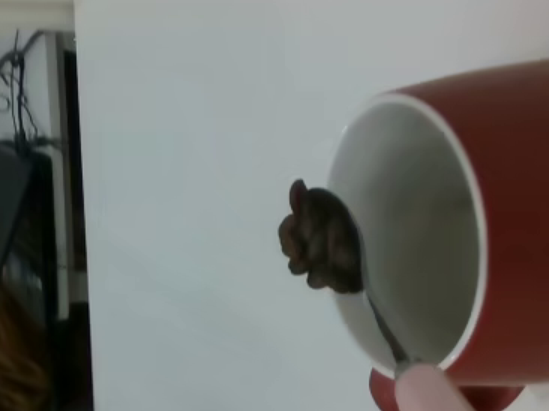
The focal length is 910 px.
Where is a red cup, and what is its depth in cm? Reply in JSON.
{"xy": [488, 180], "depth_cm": 21.2}
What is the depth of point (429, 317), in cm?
27.2
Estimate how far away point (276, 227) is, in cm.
50.1
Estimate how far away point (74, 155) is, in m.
1.269
